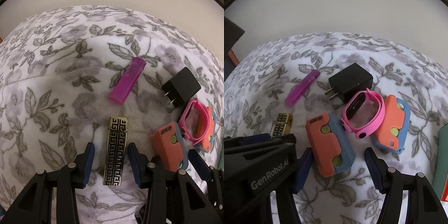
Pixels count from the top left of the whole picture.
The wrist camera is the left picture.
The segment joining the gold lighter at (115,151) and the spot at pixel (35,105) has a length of 134 mm.
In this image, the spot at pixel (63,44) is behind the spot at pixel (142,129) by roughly 33 mm.
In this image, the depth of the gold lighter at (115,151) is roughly 107 mm.
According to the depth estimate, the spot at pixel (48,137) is 122 mm from the camera.
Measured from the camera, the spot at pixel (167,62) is 156 mm away.
